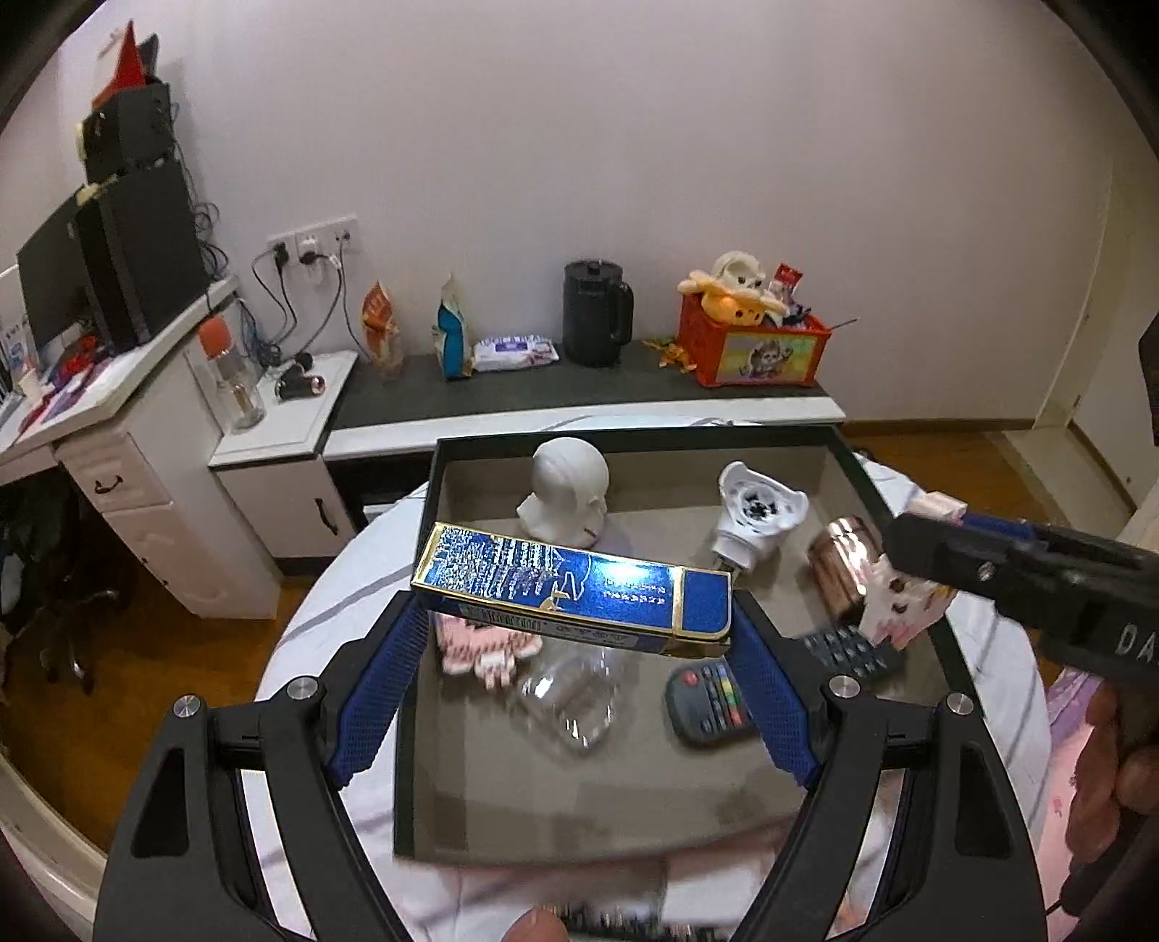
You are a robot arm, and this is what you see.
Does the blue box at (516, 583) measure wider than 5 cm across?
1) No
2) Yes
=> 1
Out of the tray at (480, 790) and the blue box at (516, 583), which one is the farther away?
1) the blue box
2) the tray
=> 2
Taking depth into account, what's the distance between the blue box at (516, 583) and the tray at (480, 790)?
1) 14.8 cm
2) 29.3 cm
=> 1
